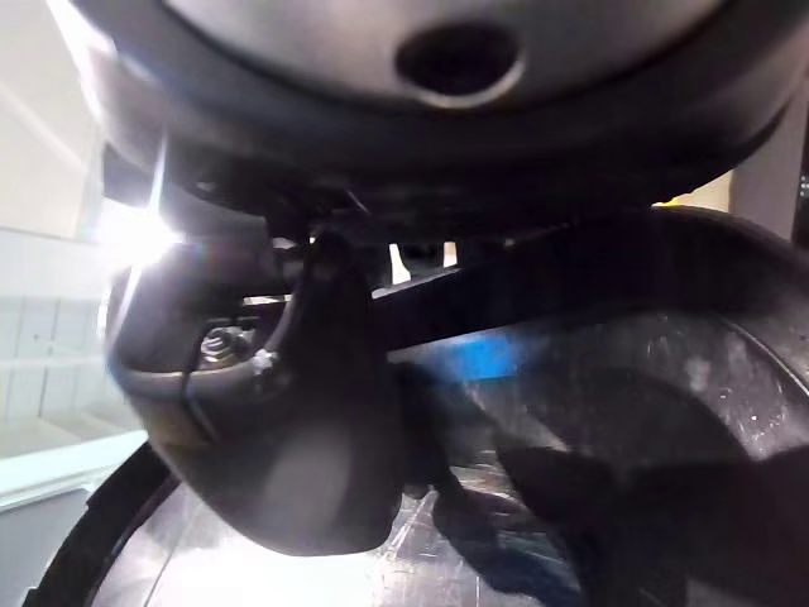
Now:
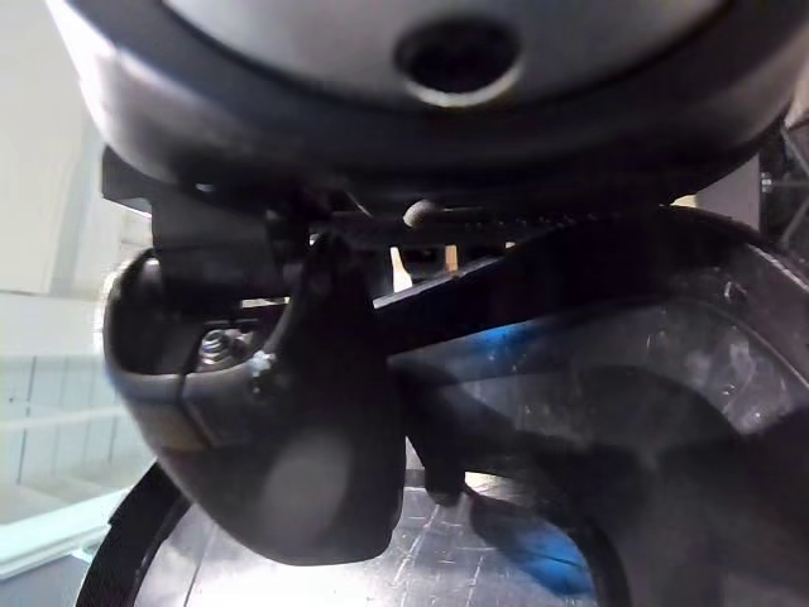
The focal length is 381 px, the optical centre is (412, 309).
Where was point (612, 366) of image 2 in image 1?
moved
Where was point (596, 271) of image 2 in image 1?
moved
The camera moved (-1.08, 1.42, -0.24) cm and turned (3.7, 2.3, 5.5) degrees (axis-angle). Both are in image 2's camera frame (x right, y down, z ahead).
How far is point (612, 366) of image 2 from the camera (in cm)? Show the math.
Same point in image 1: it moved, so can't triangulate
Depth by eye ≈ 9.8 cm
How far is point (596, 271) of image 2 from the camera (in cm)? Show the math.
Same point in image 1: it moved, so can't triangulate
Depth by eye ≈ 10.1 cm
